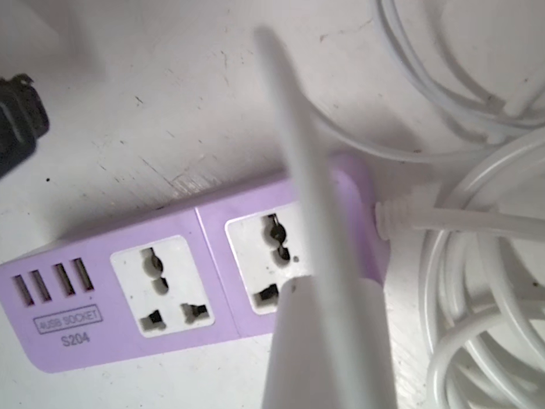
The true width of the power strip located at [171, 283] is 49 millimeters.
